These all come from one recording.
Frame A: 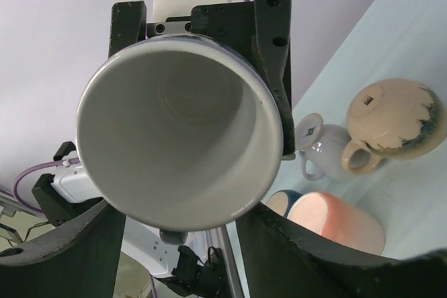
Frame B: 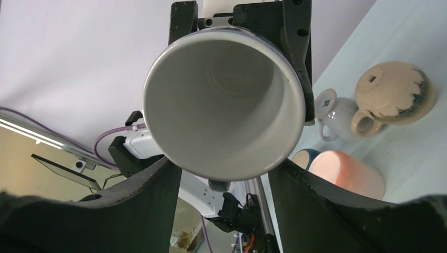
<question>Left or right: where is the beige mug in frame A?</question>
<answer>Right</answer>
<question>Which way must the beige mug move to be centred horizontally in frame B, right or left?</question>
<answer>Left</answer>
